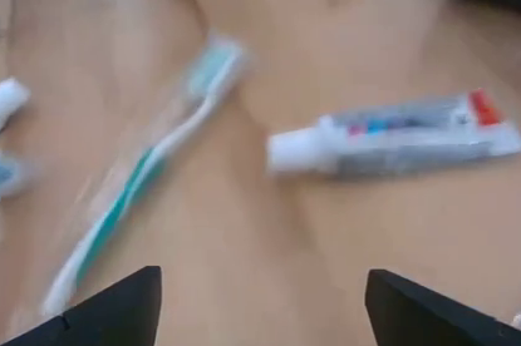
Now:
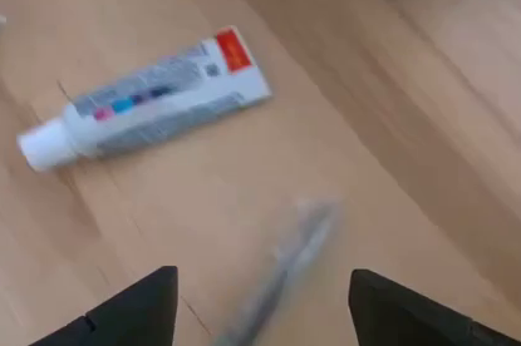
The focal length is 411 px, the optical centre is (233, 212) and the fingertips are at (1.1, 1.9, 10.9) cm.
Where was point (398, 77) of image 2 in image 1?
out of view
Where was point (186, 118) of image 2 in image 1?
[432, 154]
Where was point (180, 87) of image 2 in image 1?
[431, 124]
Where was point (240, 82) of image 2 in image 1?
[490, 134]
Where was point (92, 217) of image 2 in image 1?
[310, 229]
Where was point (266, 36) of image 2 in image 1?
[518, 103]
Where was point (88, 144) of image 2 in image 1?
[330, 157]
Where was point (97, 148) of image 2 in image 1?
[335, 164]
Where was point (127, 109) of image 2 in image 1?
[379, 131]
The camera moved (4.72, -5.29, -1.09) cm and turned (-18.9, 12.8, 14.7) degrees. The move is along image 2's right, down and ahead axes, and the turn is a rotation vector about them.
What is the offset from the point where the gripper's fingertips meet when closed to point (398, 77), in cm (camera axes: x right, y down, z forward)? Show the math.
In image 1: out of view, so can't triangulate
Depth ~ 17.1 cm
Right of the camera = (x - centre x) * depth / focal length = (398 - 233) * 17.1 / 411 = 6.9 cm
Down from the camera = (y - centre y) * depth / focal length = (77 - 212) * 17.1 / 411 = -5.6 cm
From the fingertips = (right, down, depth) - fingertips = (6.9, -5.6, 17.1) - (1.1, 1.9, 10.9) = (5.8, -7.5, 6.2) cm
Would closing now pinch that exact spot? no
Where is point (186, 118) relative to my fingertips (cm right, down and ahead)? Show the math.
In image 1: (432, 154)
Lens distortion: small
Without the rotation = (432, 154) rotated by (18.9, -12.8, -14.7) degrees = (306, -27)
Disparity in y = -27 - 118 = -145 px
Pixels from centre = -27 - 212 = -239 px
Depth = (focal length * move down - pixels from centre * move ahead) / disparity = (411 * (-5.29) - (-239) * (-1.09)) / (-145) = (-2174.19 - 260.51) / (-145) = -2434.7 / (-145) = 16.8 cm
Right of the camera = (x - centre x) * depth / focal length = (186 - 233) * 16.8 / 411 = -1.9 cm
Down from the camera = (y - centre y) * depth / focal length = (118 - 212) * 16.8 / 411 = -3.8 cm
From the fingertips = (right, down, depth) - fingertips = (-1.9, -3.8, 16.8) - (1.1, 1.9, 10.9) = (-3.0, -5.7, 5.9) cm
Would closing now pinch that exact spot? no
